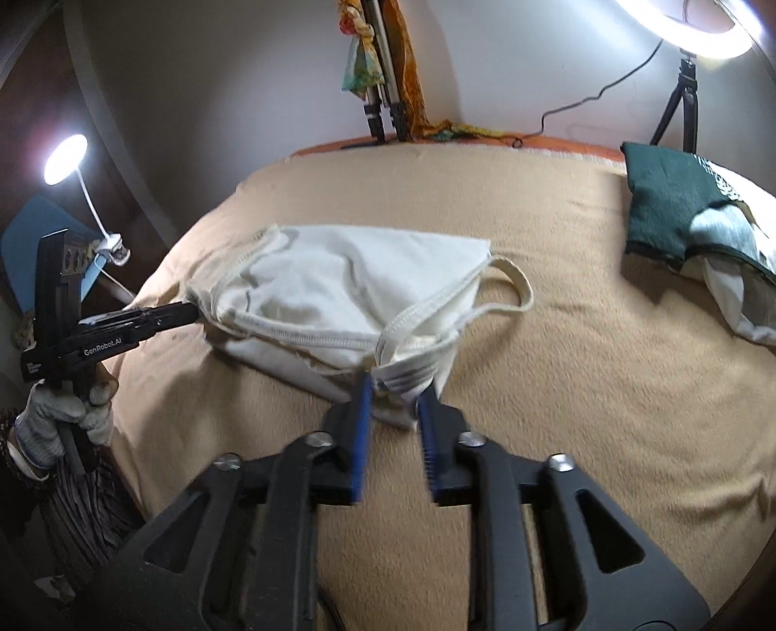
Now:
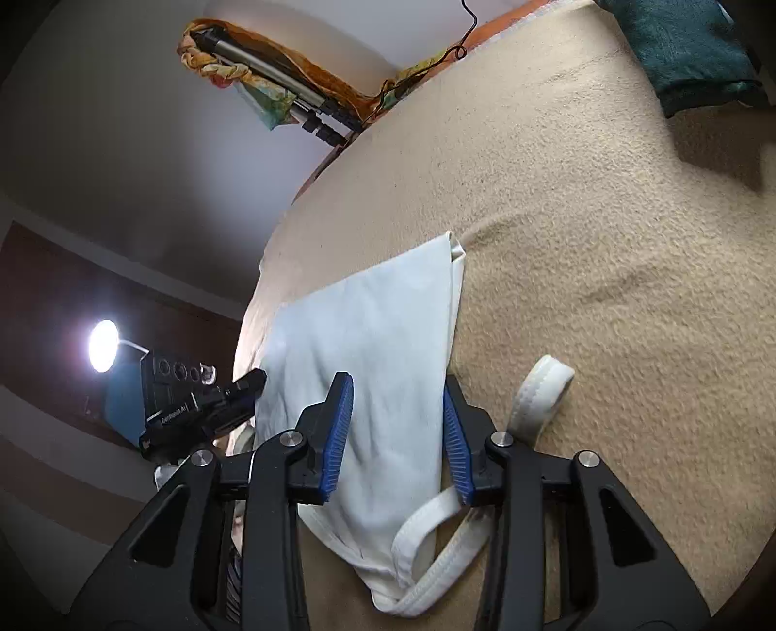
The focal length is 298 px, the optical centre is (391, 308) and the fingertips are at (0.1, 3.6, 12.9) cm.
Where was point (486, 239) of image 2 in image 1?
[505, 257]
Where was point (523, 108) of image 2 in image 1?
[548, 207]
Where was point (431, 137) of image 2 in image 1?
[477, 185]
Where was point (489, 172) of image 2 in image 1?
[514, 226]
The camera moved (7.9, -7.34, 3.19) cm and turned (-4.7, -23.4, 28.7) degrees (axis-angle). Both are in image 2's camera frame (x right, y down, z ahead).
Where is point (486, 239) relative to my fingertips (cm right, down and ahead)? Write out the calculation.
Same point in image 1: (505, 257)
Lens distortion: small
Corrected for the turn = (505, 257) rotated by (4.7, 23.4, -28.7) degrees = (618, 115)
Parallax in x = 618 - 486 = 132 px
Pixels from centre = 618 - 391 = 227 px
Depth = (focal length * move right - pixels from centre * move ahead) / parallax = (298 * 7.9 - 227 * 3.19) / 132 = (2354.2 - 724.13) / 132 = 1630.07 / 132 = 12.3 cm
Right of the camera ≈ 4.2 cm
Down from the camera ≈ -3.0 cm
Offset = (right, down, depth) - fingertips = (4.2, -3.0, 12.3) - (0.1, 3.6, 12.9) = (4.1, -6.6, -0.6) cm
Between the fingers? no
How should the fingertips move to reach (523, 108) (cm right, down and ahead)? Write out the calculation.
Same point in image 1: (548, 207)
Lens distortion: large, but it mostly cancels out here
Corrected for the turn = (548, 207) rotated by (4.7, 23.4, -28.7) degrees = (649, 12)
Parallax in x = 649 - 523 = 126 px
Pixels from centre = 649 - 391 = 258 px
Depth = (focal length * move right - pixels from centre * move ahead) / parallax = (298 * 7.9 - 258 * 3.19) / 126 = (2354.2 - 823.02) / 126 = 1531.18 / 126 = 12.2 cm
Right of the camera ≈ 7.2 cm
Down from the camera ≈ -10.8 cm
Offset = (right, down, depth) - fingertips = (7.2, -10.8, 12.2) - (0.1, 3.6, 12.9) = (7.1, -14.4, -0.7) cm
Between the fingers? no
